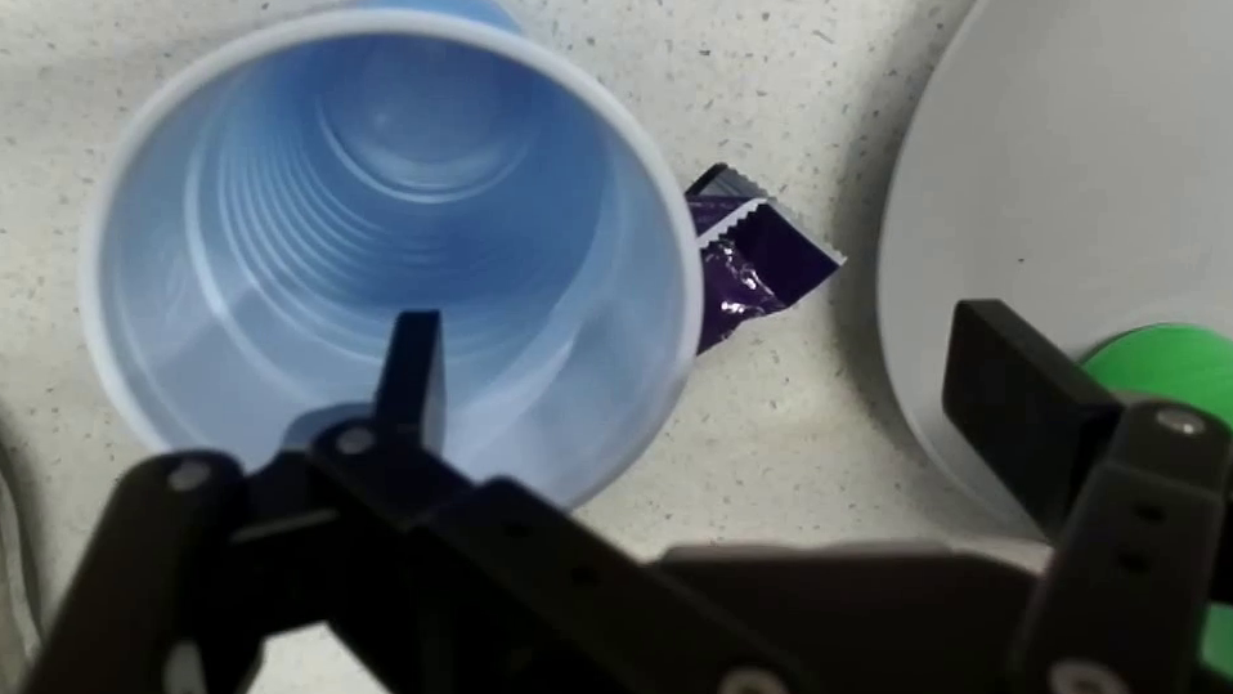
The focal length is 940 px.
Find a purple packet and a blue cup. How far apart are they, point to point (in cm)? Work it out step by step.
Purple packet: pixel (765, 263), depth ≈ 24.0 cm
Blue cup: pixel (382, 166), depth ≈ 25.2 cm
Gap across the image ≈ 10.3 cm
Depth gap = 25.2 - 24.0 = 1.2 cm
Distance = √(gap across the image² + depth gap²) = √(10.3² + 1.2²) = 10.4 cm
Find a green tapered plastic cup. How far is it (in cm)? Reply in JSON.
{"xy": [1177, 362], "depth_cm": 26.7}
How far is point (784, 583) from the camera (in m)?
0.09
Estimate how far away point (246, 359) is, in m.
0.17
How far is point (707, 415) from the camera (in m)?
0.30
